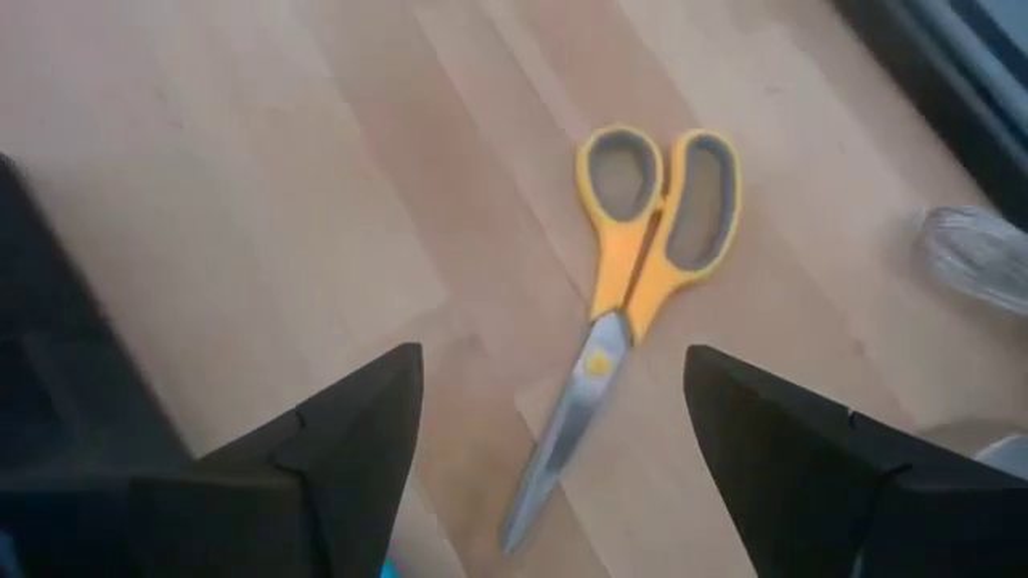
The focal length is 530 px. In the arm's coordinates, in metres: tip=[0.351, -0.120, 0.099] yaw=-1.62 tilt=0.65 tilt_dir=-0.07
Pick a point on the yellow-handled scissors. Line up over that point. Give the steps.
Yellow-handled scissors: at (632, 305)
Where the gripper would land: (532, 414)
Error right in the image ≈ 0.041 m
Error up in the image ≈ 0.044 m
Image right, in the arm's axes = (cos(yaw), sin(yaw)) = (cos(-1.62), sin(-1.62)) = (-0.049, -0.999)
Image up, in the arm's axes = (-sin(yaw), cos(yaw)) = (0.999, -0.049)
Move = error right · image right + error up · image up = 0.041 · (-0.049, -0.999) + 0.044 · (0.999, -0.049) = (0.042, -0.043) m
Target = tip + move = (0.351, -0.120) + (0.042, -0.043) = (0.393, -0.163) m
Distance to move = √(0.042² + (-0.043)²) = 0.060 m
Lined up already (within 0.02 m)? 0.060 ≥ 0.02, so no
